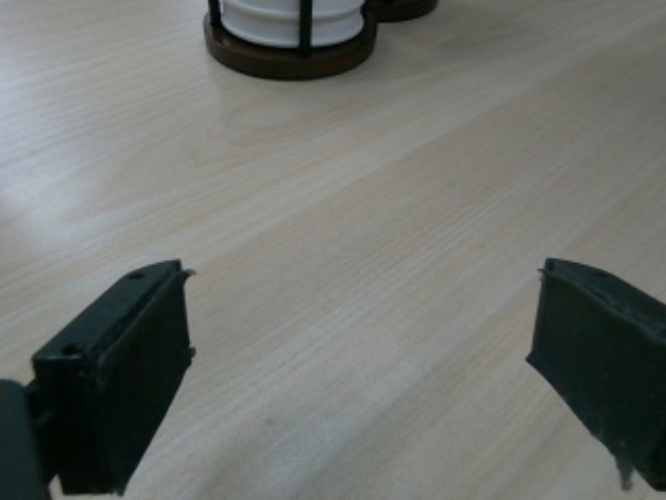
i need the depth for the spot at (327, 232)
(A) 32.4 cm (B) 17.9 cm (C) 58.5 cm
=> B
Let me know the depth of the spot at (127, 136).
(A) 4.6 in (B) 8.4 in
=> B
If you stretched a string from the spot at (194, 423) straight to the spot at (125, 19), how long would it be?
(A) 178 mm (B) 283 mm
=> B
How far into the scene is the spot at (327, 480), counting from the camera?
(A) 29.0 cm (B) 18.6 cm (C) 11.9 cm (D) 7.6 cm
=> C
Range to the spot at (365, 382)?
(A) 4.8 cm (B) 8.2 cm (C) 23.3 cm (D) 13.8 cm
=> D
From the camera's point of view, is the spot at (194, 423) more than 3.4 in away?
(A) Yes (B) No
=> A
